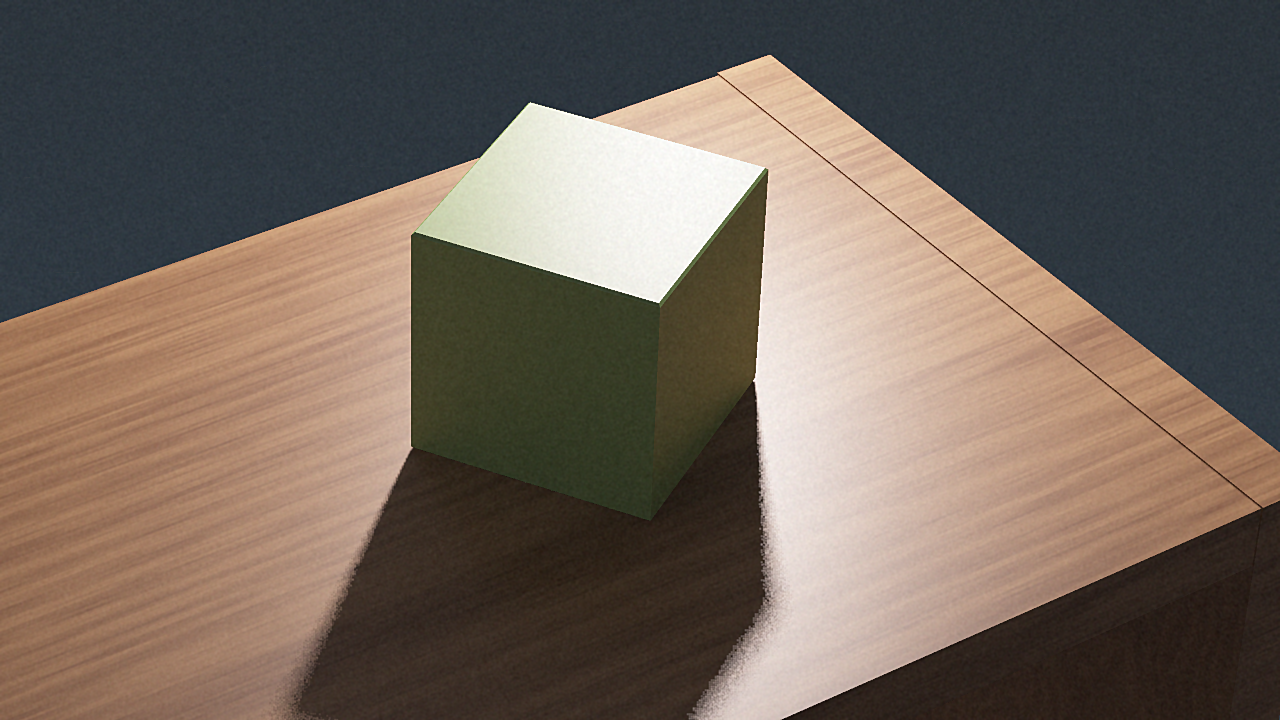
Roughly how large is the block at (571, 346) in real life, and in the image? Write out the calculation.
True size ≈ 7.9 cm
Edge pixels: (533, 484), (631, 131)
Size in pixels = √((631 - 533)² + (484 - 131)²) = 366 px
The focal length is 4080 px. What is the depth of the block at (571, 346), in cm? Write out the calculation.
Distance = focal length × true size / size in pixels = 4080 × 7.9 / 366 = 88.1 cm
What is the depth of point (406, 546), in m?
0.85
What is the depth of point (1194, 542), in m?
0.87
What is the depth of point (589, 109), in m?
3.02
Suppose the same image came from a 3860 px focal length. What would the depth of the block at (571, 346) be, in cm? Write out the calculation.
Distance = focal length × true size / size in pixels = 3860 × 7.9 / 366 = 83.3 cm
